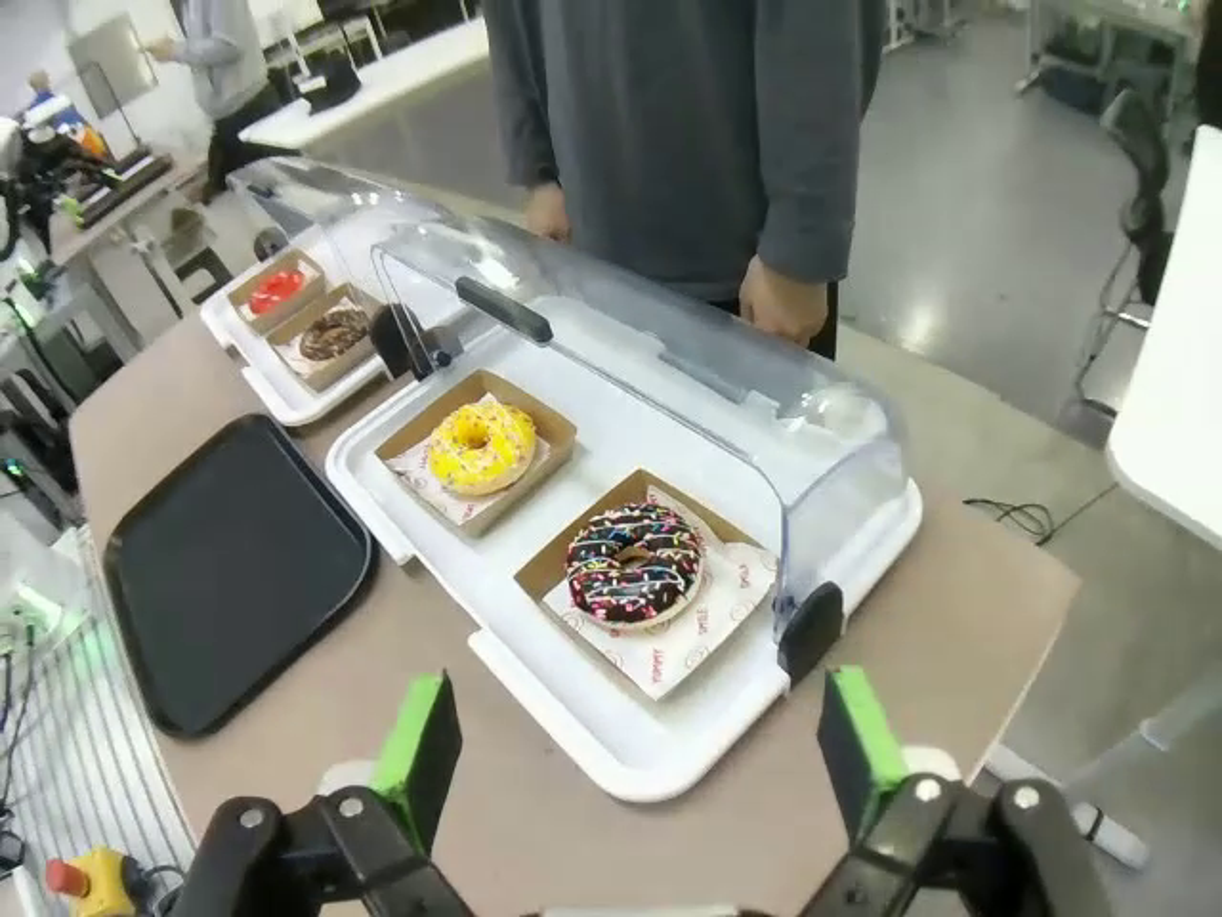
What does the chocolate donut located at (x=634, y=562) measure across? 0.093 metres
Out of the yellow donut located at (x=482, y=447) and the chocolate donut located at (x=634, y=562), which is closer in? The chocolate donut
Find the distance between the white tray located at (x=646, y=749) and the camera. 0.394 metres
